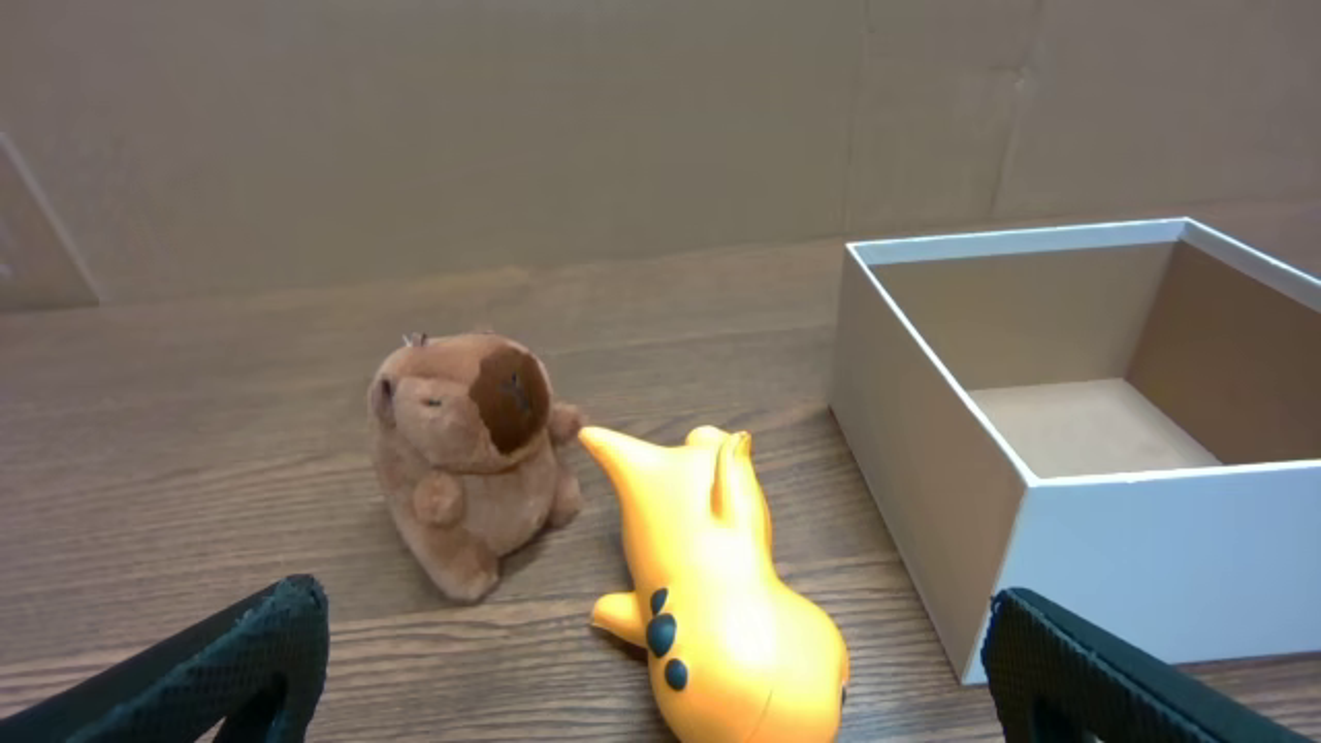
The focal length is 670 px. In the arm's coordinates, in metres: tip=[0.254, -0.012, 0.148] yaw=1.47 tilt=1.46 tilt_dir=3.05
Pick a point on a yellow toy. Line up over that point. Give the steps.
Yellow toy: pixel (746, 642)
Where the gripper would land: below the image
Offset right in the image ≈ 0.022 m
Offset up in the image ≈ 0.064 m
Image right, in the arm's axes = (cos(yaw), sin(yaw)) = (cos(1.47), sin(1.47)) = (0.101, 0.995)
Image up, in the arm's axes = (-sin(yaw), cos(yaw)) = (-0.995, 0.101)
Move = offset right × image right + offset up × image up = 0.022 × (0.101, 0.995) + 0.064 × (-0.995, 0.101) = (-0.061, 0.028) m
Goal = tip + move = (0.254, -0.012) + (-0.061, 0.028) = (0.193, 0.016) m
Distance to move = √((-0.061)² + 0.028²) = 0.067 m
Already lined up (within 0.02 m)? 0.067 ≥ 0.02, so no
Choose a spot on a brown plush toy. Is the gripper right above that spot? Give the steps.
Brown plush toy: pixel (475, 426)
Where the gripper would land: below the image
Offset right in the image ≈ -0.075 m
Offset up in the image ≈ 0.144 m
Image right, in the arm's axes = (cos(yaw), sin(yaw)) = (cos(1.47), sin(1.47)) = (0.101, 0.995)
Image up, in the arm's axes = (-sin(yaw), cos(yaw)) = (-0.995, 0.101)
Move = offset right × image right + offset up × image up = -0.075 × (0.101, 0.995) + 0.144 × (-0.995, 0.101) = (-0.151, -0.060) m
Goal = tip + move = (0.254, -0.012) + (-0.151, -0.060) = (0.103, -0.072) m
Distance to move = √((-0.151)² + (-0.060)²) = 0.162 m
Lined up (within 0.02 m)? 0.162 ≥ 0.02, so no
